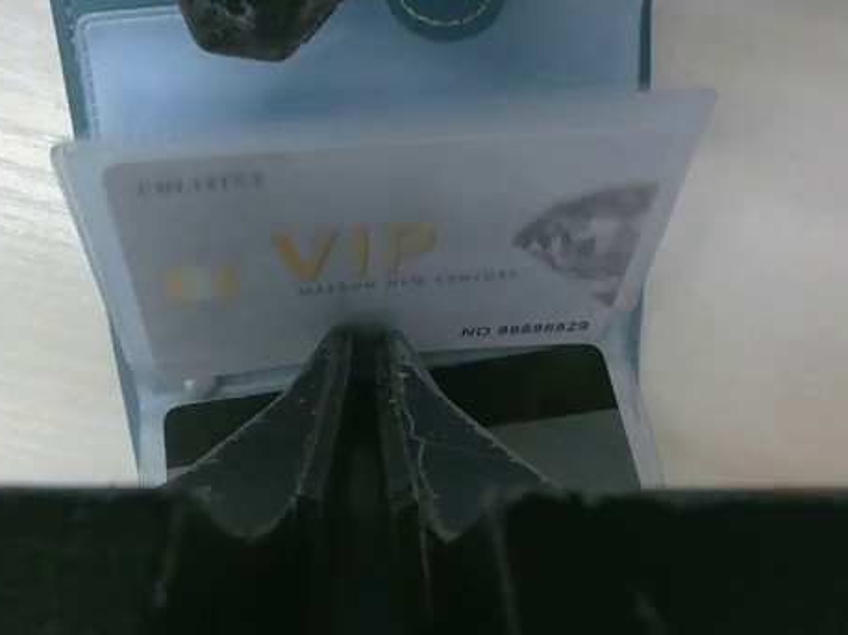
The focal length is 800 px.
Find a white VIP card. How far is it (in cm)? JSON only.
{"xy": [463, 234], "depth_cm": 13.9}
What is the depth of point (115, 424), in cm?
15.6
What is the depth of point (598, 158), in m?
0.134
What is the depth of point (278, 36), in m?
0.086
